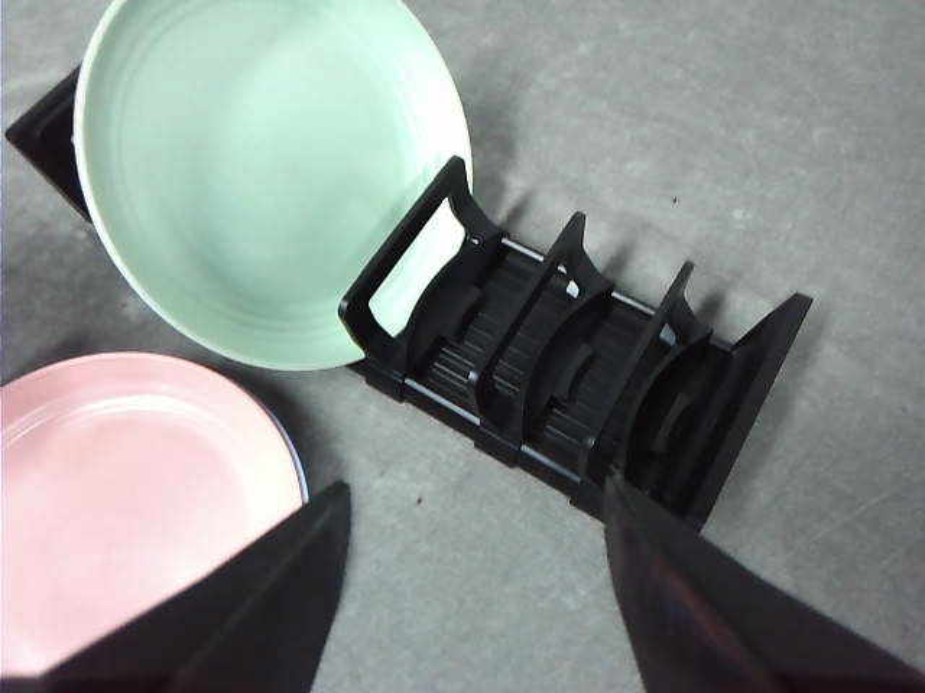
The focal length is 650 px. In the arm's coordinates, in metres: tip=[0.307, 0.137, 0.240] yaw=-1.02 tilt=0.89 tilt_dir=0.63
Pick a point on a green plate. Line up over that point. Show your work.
Green plate: at (257, 137)
Going straight down, the gripper lands at: (514, 628)
Gap right in the image ≈ -0.116 m
Gap up in the image ≈ 0.210 m
Image right, in the arm's axes = (cos(yaw), sin(yaw)) = (cos(-1.02), sin(-1.02)) = (0.523, -0.852)
Image up, in the arm's axes = (-sin(yaw), cos(yaw)) = (0.852, 0.523)
Move = gap right · image right + gap up · image up = -0.116 · (0.523, -0.852) + 0.210 · (0.852, 0.523) = (0.118, 0.209) m
New position = tip + move = (0.307, 0.137) + (0.118, 0.209) = (0.425, 0.346) m
Distance to move = √(0.118² + 0.209²) = 0.240 m
Lined up before moving (within 0.02 m)? 0.240 ≥ 0.02, so no
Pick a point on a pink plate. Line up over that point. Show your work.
Pink plate: at (146, 468)
Going straight down, the gripper lands at: (514, 628)
Gap right in the image ≈ -0.190 m
Gap up in the image ≈ 0.075 m
Image right, in the arm's axes = (cos(yaw), sin(yaw)) = (cos(-1.02), sin(-1.02)) = (0.523, -0.852)
Image up, in the arm's axes = (-sin(yaw), cos(yaw)) = (0.852, 0.523)
Move = gap right · image right + gap up · image up = -0.190 · (0.523, -0.852) + 0.075 · (0.852, 0.523) = (-0.035, 0.201) m
New position = tip + move = (0.307, 0.137) + (-0.035, 0.201) = (0.272, 0.338) m
Distance to move = √((-0.035)² + 0.201²) = 0.204 m
Lined up before moving (within 0.02 m)? 0.204 ≥ 0.02, so no
